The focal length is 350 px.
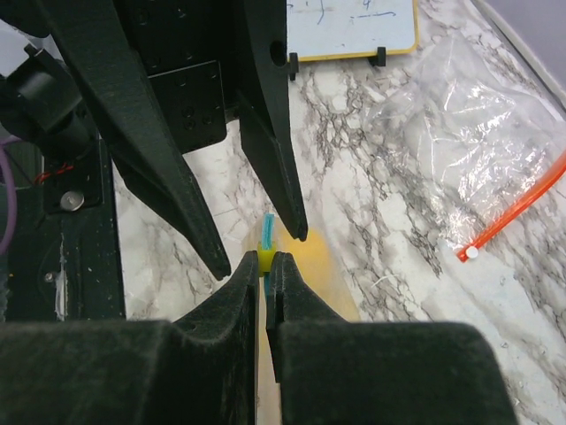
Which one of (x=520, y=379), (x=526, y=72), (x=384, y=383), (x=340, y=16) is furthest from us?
(x=526, y=72)

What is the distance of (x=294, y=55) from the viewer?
53.7 cm

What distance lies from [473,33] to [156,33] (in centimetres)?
70.1

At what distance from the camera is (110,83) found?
115 millimetres

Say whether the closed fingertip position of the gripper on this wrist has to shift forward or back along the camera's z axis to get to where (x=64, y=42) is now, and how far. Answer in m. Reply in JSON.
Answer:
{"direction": "back", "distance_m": 0.044}

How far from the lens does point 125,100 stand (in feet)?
0.389

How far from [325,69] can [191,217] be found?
51.9 centimetres

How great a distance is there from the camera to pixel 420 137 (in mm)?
528

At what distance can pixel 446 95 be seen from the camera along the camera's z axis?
0.570 m

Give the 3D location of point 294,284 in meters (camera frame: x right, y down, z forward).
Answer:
(0.003, 0.021, 0.102)

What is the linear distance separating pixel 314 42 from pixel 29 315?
0.536 metres

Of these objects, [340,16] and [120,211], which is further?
[340,16]

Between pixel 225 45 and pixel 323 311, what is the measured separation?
0.415 ft

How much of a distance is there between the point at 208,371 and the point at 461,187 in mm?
519

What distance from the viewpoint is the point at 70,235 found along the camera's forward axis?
43.2 cm

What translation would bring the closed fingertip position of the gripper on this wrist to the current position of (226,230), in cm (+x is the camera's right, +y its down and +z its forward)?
(-6.7, 0.3, 29.9)

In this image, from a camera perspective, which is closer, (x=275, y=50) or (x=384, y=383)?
(x=384, y=383)

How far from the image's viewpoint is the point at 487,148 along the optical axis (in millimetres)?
526

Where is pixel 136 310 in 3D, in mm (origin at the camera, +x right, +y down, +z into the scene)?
(-171, 111, 400)

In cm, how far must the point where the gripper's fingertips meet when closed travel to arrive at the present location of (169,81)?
8.9

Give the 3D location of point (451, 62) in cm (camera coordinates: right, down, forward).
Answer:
(29.0, -26.4, 60.0)

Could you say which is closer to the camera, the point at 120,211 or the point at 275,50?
the point at 275,50

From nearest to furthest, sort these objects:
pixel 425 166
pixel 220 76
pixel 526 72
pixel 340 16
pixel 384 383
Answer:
pixel 384 383
pixel 220 76
pixel 425 166
pixel 340 16
pixel 526 72

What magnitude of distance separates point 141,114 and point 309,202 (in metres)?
0.360

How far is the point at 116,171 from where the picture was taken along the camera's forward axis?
0.479 m

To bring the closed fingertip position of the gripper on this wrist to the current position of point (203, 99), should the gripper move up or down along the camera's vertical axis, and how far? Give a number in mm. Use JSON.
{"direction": "up", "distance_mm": 74}

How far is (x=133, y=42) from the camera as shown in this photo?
0.439 feet
